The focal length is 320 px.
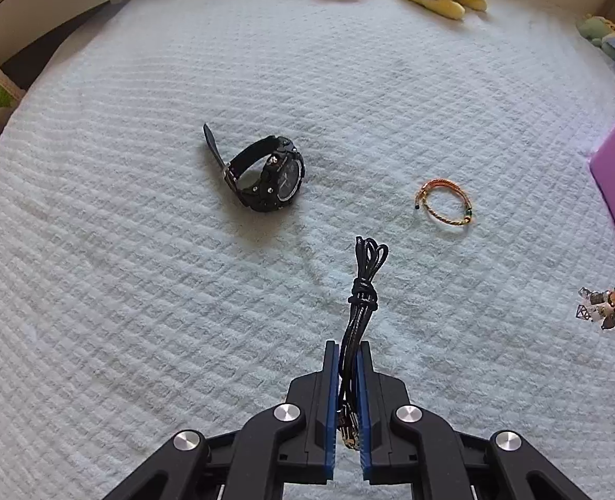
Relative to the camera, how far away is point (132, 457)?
0.628 feet

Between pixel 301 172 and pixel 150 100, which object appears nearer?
pixel 301 172

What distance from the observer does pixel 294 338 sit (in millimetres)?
235

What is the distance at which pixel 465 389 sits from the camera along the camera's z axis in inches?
8.35

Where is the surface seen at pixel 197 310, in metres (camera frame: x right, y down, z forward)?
(-0.089, 0.047, 0.245)

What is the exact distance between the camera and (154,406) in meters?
0.21

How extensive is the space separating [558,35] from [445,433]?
1059 mm

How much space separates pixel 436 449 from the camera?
0.194 feet

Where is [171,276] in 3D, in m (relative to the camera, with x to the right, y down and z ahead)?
(-0.117, 0.021, 0.257)

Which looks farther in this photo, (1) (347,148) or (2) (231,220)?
(1) (347,148)

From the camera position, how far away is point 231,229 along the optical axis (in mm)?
275

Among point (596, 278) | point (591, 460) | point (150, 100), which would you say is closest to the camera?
point (591, 460)

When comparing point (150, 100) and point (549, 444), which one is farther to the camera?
point (150, 100)

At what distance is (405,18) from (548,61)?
33.3 centimetres

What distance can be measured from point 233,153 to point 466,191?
23.9 cm

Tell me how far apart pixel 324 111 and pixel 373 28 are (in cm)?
25.1

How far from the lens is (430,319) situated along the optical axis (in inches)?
9.34

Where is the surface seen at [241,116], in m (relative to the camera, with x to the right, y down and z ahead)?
(-0.077, -0.150, 0.335)

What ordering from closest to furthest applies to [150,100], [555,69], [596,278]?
[596,278] < [150,100] < [555,69]

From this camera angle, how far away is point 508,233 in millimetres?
271

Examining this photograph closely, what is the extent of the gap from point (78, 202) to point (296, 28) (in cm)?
40.3

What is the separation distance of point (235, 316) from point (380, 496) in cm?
17.7

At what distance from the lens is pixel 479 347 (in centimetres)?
22.6
